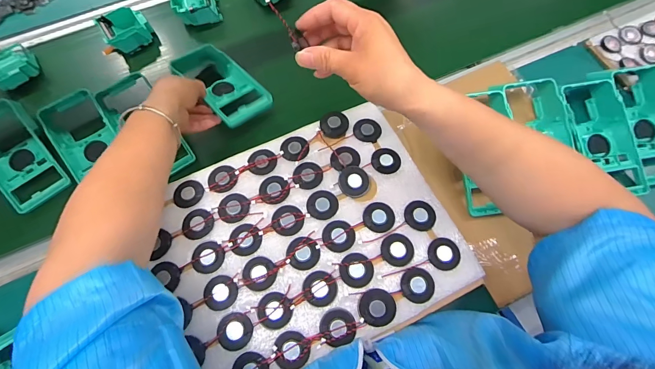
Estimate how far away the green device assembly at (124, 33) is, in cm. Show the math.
Endpoints: (104, 40), (149, 23)
Physical size ≈ 8.8 cm
Apparent size = √((149 − 104)² + (40 − 23)²) = 48 px
Focal length ≈ 340 px
Distance from the camera = focal length × physical size ÷ apparent size = 340 × 8.8 ÷ 48 = 62.3 cm
